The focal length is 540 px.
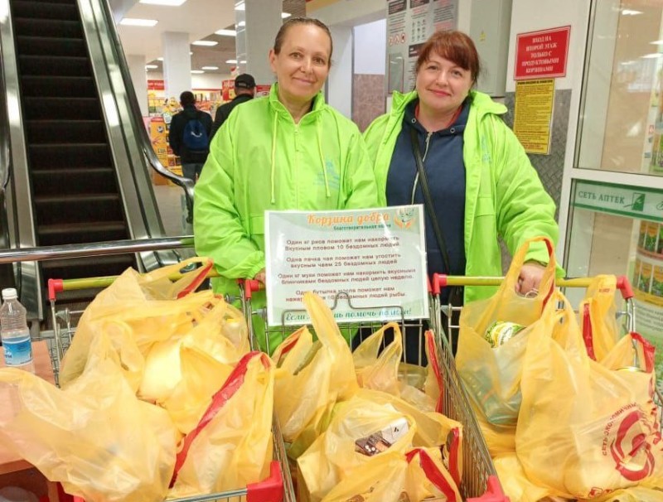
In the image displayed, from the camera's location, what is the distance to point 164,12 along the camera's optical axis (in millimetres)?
13422

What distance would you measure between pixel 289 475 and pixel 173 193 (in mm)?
11408

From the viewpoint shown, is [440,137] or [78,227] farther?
[78,227]

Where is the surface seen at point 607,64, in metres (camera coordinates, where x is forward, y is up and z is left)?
(3.54, 1.21, -1.79)

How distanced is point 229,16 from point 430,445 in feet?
46.7

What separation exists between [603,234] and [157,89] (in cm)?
2181

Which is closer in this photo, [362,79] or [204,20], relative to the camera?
[362,79]

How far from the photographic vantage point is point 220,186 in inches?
74.1

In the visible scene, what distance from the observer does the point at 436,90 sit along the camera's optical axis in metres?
1.97

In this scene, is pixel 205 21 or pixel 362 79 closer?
pixel 362 79

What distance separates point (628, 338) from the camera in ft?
4.48

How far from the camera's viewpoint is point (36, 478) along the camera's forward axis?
6.01 ft

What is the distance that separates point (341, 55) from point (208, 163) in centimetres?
638

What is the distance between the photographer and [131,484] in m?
1.02

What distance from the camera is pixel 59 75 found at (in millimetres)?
6207

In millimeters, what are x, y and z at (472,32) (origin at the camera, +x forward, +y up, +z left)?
(4098, 1642, -1062)

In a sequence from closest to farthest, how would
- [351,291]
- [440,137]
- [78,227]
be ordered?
[351,291]
[440,137]
[78,227]

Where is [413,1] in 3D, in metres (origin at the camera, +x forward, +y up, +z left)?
(4.90, 2.25, -0.74)

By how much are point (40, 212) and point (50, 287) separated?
12.6ft

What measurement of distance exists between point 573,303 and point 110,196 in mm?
4108

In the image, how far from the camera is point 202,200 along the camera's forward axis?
1.87 m

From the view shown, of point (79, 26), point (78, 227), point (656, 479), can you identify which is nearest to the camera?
point (656, 479)

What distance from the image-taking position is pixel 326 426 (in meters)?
1.32
